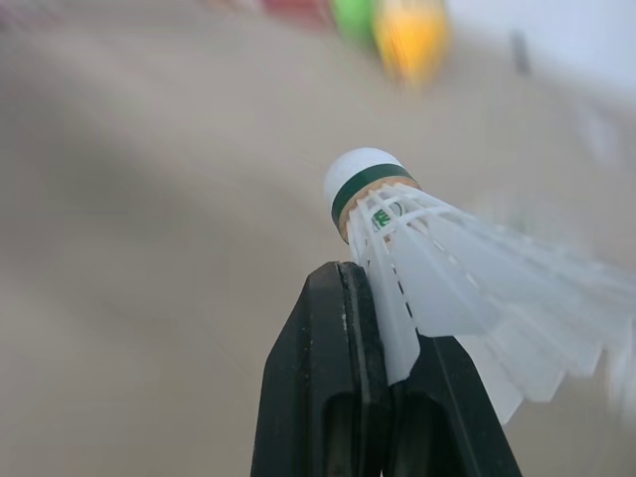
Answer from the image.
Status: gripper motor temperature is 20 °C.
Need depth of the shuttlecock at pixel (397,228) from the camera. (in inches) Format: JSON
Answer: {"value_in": 3.4}
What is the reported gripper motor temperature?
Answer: The reported gripper motor temperature is 20 °C.
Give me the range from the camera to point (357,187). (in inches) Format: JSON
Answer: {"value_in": 4.1}
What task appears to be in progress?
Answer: The gripper appears to be picking up or moving a shuttlecock.
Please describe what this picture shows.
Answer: A white shuttlecock with a dark green band is held at the tips of a black gripper above a blurred beige surface, with blurry colourful objects in the background.
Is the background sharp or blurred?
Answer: It is blurred.
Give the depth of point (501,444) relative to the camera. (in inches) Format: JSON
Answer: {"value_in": 2.1}
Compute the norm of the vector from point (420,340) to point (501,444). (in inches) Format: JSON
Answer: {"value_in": 0.7}
